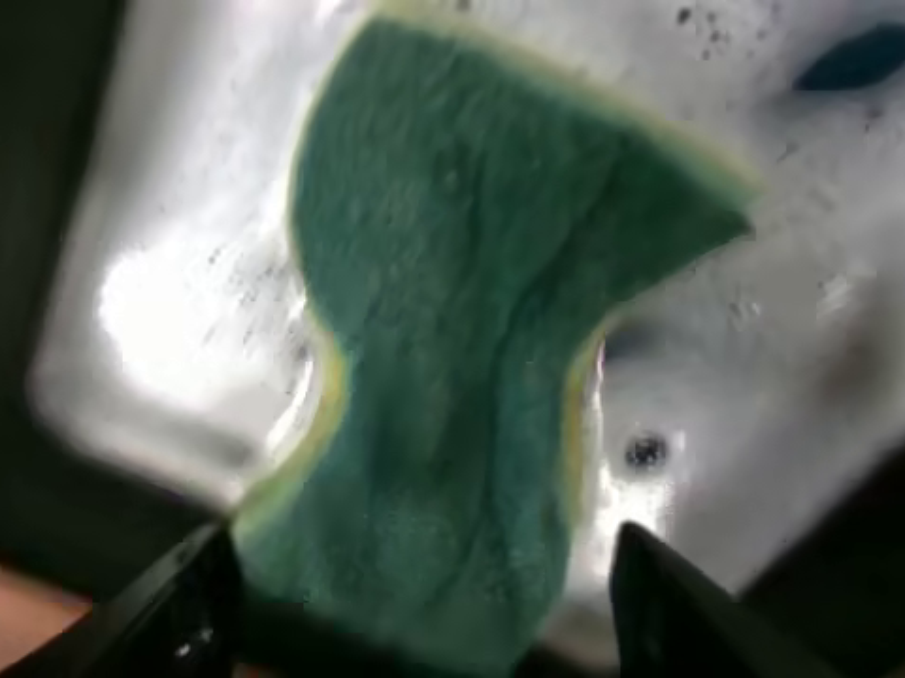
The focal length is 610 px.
Question: To set a block down between the sponge and the dark blue blob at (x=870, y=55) in the image, which side of the sponge should it go on, left or right?
Answer: right

Question: Moving the center of a region of interest from the dark blue blob over to the sponge, is the horizontal move to the left or right?
Answer: left

